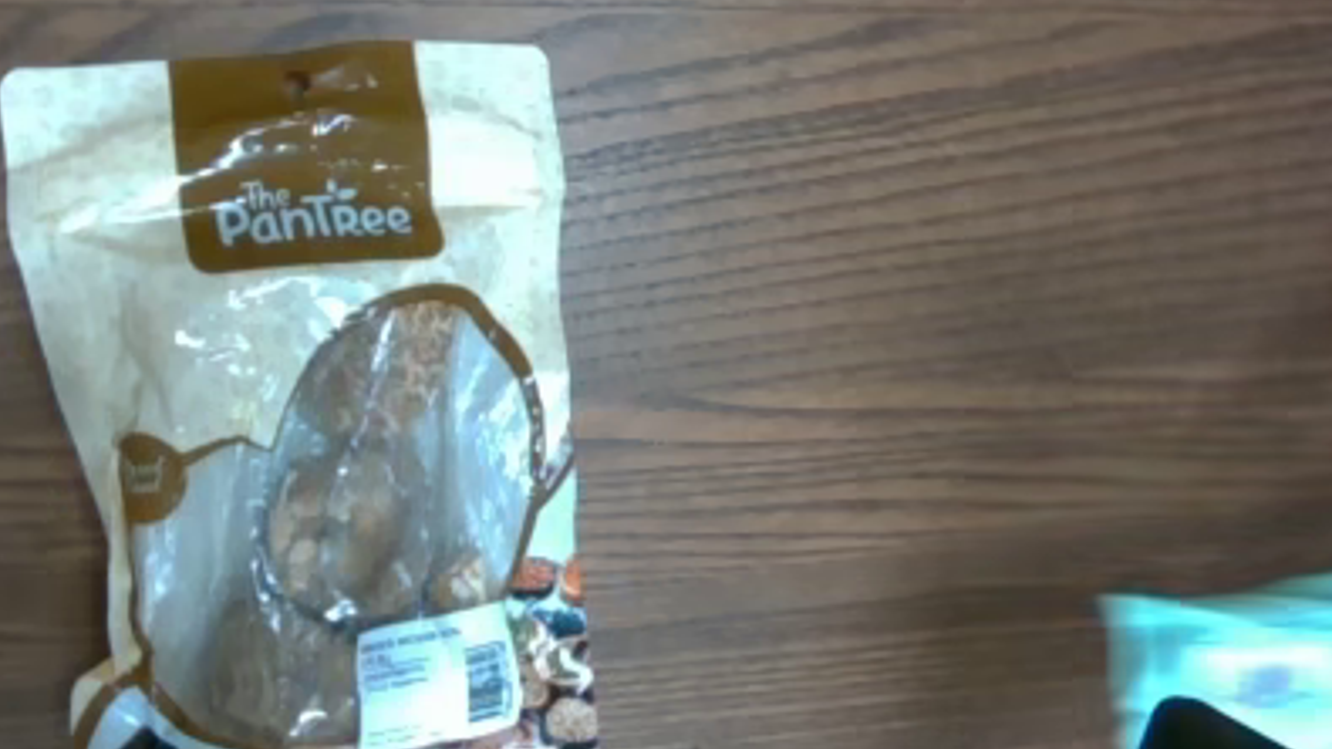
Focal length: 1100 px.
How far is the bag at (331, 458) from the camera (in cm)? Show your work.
Physical span ≈ 13.4 cm
Opposite edges: (88, 478), (569, 439)
Apparent span = √((569 − 88)² + (478 − 439)²) = 483 px
Distance from the camera = focal length × physical span ÷ apparent span = 1100 × 13.4 ÷ 483 = 30.5 cm
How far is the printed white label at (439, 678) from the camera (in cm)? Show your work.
Physical span ≈ 4.6 cm
Opposite edges: (358, 695), (513, 664)
Apparent span = √((513 − 358)² + (695 − 664)²) = 158 px
Distance from the camera = focal length × physical span ÷ apparent span = 1100 × 4.6 ÷ 158 = 32.0 cm
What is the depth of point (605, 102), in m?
0.340
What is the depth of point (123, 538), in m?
0.292
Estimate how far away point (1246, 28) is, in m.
0.384
